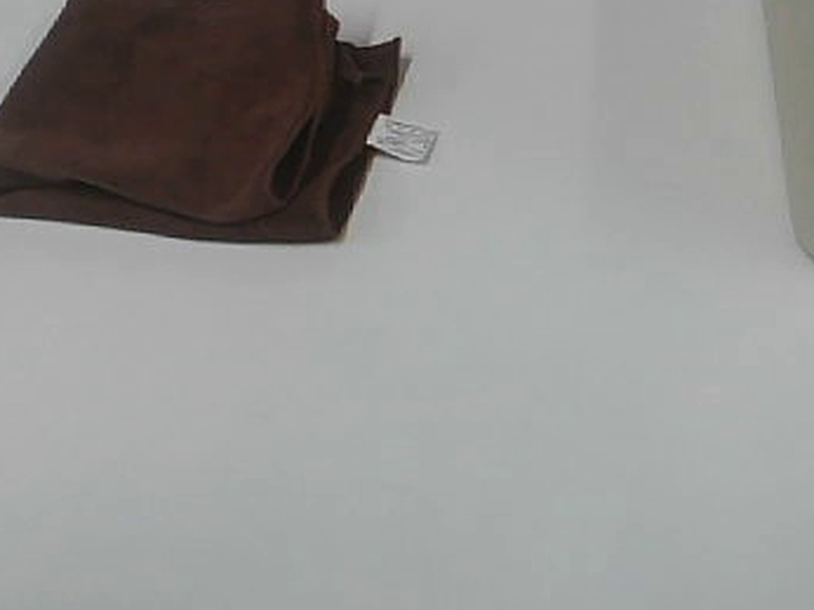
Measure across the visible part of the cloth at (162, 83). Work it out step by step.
Actual size ~ 17.5 cm
Opposite edges: (27, 67), (384, 110)
Size in the image = sqrt((384 - 27)**2 + (110 - 67)**2) = 360 px
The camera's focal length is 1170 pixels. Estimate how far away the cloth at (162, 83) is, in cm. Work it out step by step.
Distance from the camera = focal length * actual size / size in the image = 1170 * 17.5 / 360 = 56.9 cm
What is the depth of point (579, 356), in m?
0.46
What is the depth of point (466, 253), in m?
0.50
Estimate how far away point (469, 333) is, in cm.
47.0
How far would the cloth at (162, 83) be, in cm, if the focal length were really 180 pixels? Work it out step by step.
Distance from the camera = focal length * actual size / size in the image = 180 * 17.5 / 360 = 8.8 cm
